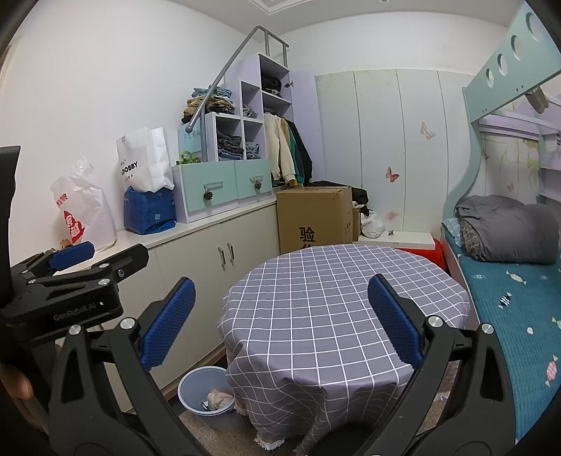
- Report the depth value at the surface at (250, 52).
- 167.7 cm.
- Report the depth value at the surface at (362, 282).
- 49.4 cm.
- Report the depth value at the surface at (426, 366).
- 4.3 cm.
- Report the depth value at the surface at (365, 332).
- 32.4 cm.
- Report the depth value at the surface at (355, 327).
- 34.2 cm.
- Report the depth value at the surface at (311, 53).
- 169.5 cm.
